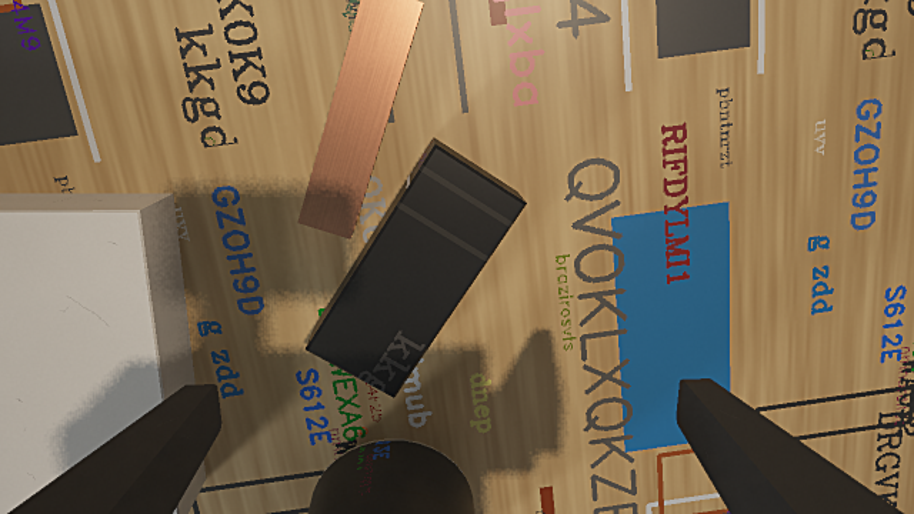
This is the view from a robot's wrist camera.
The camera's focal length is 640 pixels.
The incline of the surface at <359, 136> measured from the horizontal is 0 degrees.
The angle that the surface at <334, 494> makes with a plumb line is 0 degrees.
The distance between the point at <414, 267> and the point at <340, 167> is 33 millimetres.
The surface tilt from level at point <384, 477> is 90 degrees.
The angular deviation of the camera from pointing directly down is 16 degrees.
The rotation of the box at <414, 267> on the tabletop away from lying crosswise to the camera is 57 degrees.
